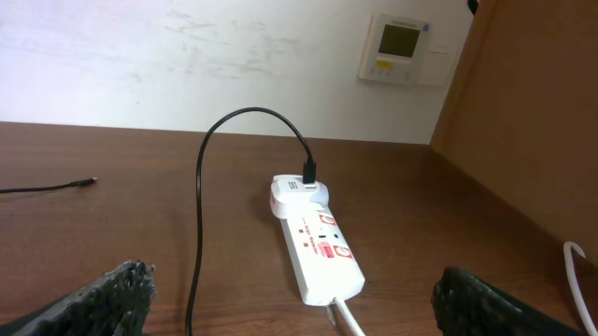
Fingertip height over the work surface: 178 mm
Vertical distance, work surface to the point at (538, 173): 72 mm
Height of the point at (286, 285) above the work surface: 0 mm
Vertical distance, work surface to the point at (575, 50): 267 mm
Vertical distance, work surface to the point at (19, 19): 165 mm
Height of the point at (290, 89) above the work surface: 103 mm
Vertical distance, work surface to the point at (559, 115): 170 mm
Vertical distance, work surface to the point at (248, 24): 210 mm
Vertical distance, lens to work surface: 252 mm
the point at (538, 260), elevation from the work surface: 0 mm
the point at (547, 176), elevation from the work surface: 76 mm
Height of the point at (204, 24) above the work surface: 199 mm
